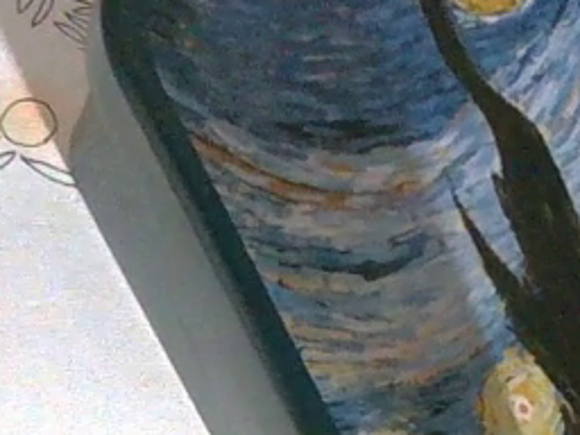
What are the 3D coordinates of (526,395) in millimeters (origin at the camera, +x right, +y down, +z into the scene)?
(25, 19, 90)

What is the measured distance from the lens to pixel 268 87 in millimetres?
87

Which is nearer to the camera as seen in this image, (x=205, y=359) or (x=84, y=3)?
(x=205, y=359)

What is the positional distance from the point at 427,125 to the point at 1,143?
84 millimetres

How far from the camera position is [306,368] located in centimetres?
8.5

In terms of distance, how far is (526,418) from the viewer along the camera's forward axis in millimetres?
90

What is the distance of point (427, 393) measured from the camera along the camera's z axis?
8.7 centimetres

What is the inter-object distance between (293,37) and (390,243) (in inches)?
0.88

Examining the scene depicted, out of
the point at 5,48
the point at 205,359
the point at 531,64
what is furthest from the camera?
the point at 5,48

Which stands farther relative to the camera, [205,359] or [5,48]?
[5,48]

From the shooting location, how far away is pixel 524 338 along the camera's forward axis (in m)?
0.091

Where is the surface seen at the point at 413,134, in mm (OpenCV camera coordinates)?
(13, -8, 90)

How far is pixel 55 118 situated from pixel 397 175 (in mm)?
81

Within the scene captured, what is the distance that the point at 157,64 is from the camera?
0.084m

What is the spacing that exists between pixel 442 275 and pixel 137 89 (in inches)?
1.36

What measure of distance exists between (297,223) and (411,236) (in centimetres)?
1.2

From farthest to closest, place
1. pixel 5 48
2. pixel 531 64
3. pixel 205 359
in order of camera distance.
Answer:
1. pixel 5 48
2. pixel 205 359
3. pixel 531 64

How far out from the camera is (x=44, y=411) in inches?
5.76

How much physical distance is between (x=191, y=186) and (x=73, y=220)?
7.2cm

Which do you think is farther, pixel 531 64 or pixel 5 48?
pixel 5 48

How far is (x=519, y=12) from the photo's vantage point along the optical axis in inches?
3.75

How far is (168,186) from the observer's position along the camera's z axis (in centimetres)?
8.5

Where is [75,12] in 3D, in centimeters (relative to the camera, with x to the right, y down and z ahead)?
(-3.5, -3.4, 15.5)
